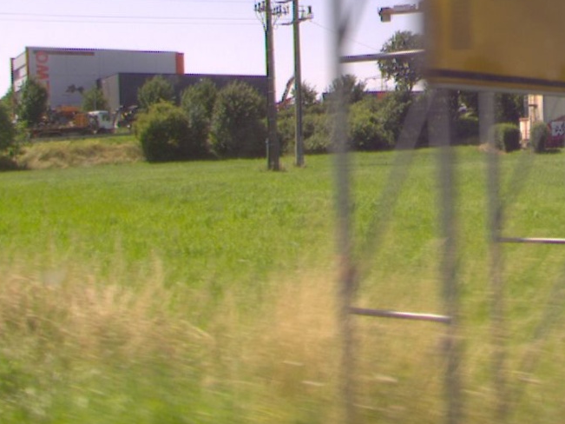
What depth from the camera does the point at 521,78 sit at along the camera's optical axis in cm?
352

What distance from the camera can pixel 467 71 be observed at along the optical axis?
126 inches

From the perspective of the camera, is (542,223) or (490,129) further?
(542,223)

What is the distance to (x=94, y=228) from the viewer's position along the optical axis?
28444 millimetres

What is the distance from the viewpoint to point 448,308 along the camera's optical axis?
12.2 m

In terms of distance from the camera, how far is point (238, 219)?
29896 mm

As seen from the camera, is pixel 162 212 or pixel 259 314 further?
pixel 162 212

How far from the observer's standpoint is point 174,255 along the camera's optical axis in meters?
20.9

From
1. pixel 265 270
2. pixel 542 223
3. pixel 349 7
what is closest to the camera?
pixel 349 7

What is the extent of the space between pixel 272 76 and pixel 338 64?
205ft

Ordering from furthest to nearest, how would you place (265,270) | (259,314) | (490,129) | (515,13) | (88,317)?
(265,270), (259,314), (88,317), (490,129), (515,13)

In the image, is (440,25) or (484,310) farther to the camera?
(484,310)

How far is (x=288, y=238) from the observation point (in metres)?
23.3

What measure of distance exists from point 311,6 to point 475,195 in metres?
45.5

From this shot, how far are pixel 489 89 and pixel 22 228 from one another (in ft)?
89.1

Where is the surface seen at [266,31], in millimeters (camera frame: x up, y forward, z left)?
(12902, 64910, 1084)

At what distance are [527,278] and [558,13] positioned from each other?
10898 mm

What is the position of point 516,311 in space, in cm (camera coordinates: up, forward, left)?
(-137, 1179, -329)

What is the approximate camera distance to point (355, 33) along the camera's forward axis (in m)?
3.42

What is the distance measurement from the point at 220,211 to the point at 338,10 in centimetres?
2885

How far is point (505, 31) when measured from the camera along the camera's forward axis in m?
3.45

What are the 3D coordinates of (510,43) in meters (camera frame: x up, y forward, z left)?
(0.69, 3.52, -0.96)

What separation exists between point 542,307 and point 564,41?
357 inches
